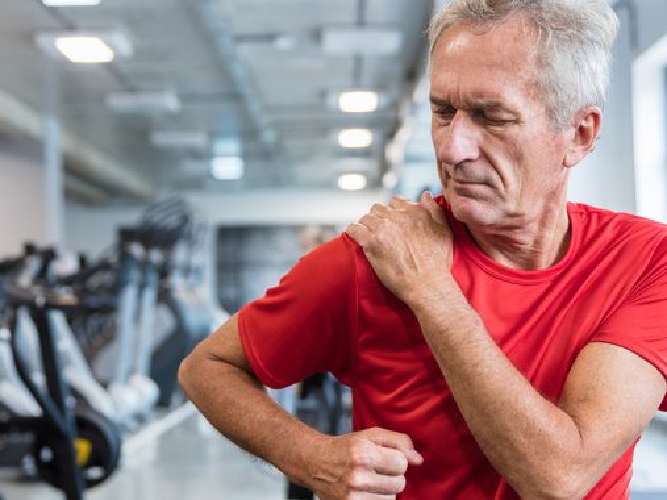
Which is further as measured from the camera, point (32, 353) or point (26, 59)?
point (26, 59)

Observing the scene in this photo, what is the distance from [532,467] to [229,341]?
405mm

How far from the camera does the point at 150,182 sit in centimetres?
1711

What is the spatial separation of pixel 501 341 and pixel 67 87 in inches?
362

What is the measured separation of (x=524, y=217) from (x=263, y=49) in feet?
24.5

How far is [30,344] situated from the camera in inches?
175

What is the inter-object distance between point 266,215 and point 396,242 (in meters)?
16.8

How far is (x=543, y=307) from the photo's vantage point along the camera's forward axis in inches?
41.6

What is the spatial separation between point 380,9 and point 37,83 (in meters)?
4.04

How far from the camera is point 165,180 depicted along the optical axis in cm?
1696

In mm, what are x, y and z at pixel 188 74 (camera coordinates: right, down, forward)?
(-1398, -1698, 9110)

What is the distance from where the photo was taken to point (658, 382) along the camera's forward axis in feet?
3.32

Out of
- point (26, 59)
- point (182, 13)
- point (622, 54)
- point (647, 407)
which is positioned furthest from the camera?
point (26, 59)

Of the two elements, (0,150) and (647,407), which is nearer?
(647,407)

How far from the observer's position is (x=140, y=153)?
13938 mm

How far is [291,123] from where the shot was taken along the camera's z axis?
11721mm

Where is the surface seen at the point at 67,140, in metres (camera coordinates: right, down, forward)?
(-3.54, -1.47, 12.61)

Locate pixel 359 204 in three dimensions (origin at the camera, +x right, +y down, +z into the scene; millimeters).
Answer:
(510, -877, 18118)

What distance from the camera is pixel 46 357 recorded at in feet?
12.7

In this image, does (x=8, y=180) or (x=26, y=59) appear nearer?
(x=26, y=59)

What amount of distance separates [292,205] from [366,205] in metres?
1.45

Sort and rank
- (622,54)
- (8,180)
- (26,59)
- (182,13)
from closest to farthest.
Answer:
(622,54) < (182,13) < (26,59) < (8,180)

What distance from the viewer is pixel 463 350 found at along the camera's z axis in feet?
3.09
